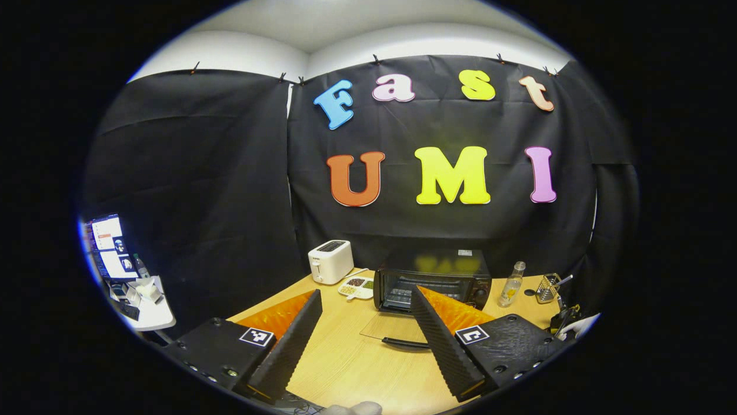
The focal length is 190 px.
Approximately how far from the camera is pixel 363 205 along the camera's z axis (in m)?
0.89

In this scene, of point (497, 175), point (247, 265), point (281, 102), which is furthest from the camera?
point (281, 102)

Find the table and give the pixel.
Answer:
(352, 366)

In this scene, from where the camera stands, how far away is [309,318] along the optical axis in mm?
104

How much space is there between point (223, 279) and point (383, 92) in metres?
1.34

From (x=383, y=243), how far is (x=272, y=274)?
24.92 inches

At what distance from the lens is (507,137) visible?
0.63 meters

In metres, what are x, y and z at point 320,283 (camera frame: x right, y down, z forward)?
(-0.196, 0.354, 0.699)

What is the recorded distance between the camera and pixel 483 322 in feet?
0.24

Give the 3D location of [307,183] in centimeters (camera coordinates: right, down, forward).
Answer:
(-32.0, -14.2, 95.2)

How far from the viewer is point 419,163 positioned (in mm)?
794

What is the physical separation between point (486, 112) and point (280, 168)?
1.10 metres

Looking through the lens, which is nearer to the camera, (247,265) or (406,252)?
(406,252)

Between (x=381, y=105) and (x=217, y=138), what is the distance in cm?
84.9

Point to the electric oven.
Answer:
(431, 282)

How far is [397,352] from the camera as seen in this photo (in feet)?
1.08

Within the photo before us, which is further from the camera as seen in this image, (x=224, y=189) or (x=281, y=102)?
(x=281, y=102)

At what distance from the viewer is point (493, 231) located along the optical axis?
2.207 feet

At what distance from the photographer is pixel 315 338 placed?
1.261 ft
